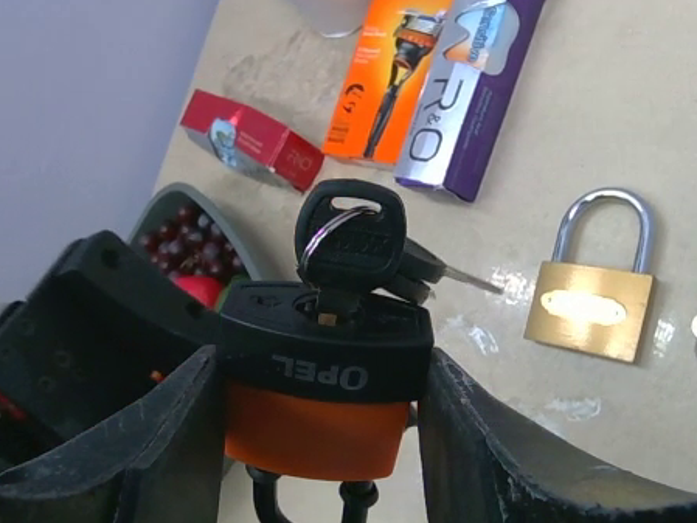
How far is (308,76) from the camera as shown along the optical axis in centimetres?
59.9

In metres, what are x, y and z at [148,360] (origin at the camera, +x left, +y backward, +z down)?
(0.066, -0.198, 0.033)

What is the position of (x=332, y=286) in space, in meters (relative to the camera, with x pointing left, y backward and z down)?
(0.003, -0.130, 0.005)

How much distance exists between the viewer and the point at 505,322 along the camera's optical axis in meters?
0.41

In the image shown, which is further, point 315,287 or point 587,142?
point 587,142

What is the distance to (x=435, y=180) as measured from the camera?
416 mm

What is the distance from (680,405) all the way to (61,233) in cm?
65.3

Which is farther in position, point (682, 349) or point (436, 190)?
point (436, 190)

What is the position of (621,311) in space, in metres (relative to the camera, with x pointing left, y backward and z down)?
(-0.152, -0.343, 0.028)

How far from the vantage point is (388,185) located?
49.7cm

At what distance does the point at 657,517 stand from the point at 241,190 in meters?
0.61

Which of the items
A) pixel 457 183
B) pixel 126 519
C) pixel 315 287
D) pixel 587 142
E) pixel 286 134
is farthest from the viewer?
pixel 286 134

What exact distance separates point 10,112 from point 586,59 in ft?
1.86

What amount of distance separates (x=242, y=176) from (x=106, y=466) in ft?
1.87

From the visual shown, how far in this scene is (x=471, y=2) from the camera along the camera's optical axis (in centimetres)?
43.4

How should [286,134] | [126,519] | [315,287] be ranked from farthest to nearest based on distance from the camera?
[286,134] > [315,287] > [126,519]

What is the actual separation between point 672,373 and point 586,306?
0.188 feet

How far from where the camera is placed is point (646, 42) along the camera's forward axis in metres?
0.39

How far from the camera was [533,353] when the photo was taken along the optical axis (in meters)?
0.39

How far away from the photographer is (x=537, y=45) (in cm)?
43.8

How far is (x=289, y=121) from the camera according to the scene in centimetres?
60.1

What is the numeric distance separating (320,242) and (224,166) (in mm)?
556

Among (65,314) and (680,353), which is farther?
(680,353)
